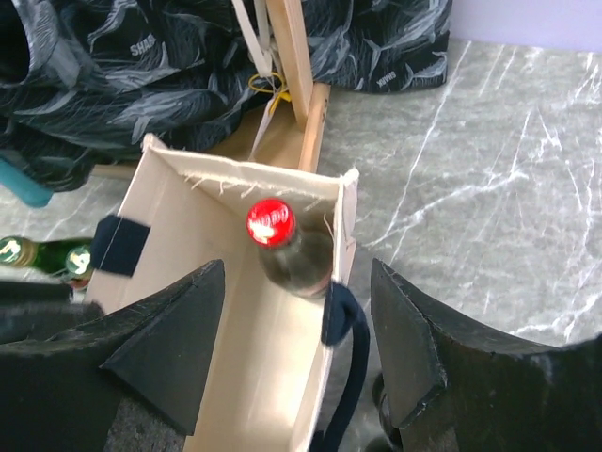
the red cap @ (x=270, y=218) or the Perrier nearer camera = The red cap.
the bottle @ (x=295, y=253) z distance from camera = 24 cm.
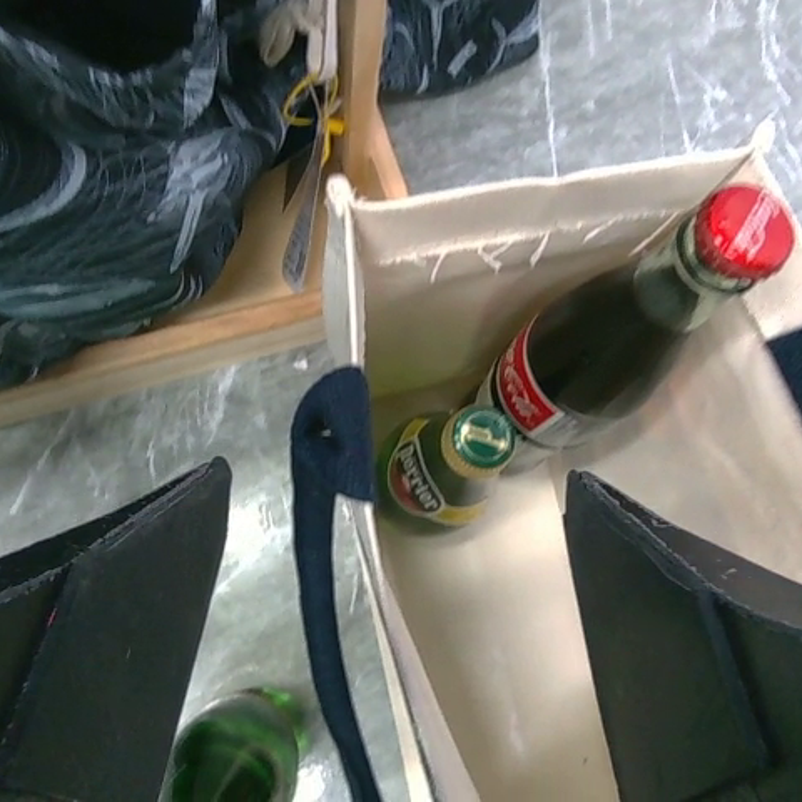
the navy handle @ (x=329, y=430) or the bottle @ (x=593, y=355) nearer camera = The navy handle.
the red cap z distance from camera = 17 cm.
